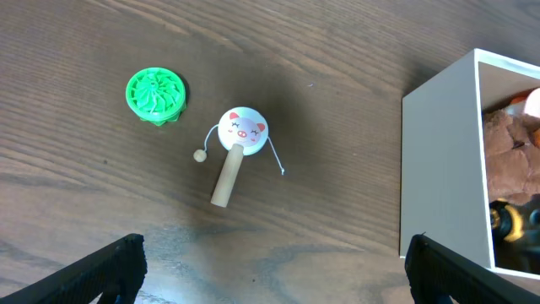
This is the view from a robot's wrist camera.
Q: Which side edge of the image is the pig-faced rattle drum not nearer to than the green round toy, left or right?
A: left
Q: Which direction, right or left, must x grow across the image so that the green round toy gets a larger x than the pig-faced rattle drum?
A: left
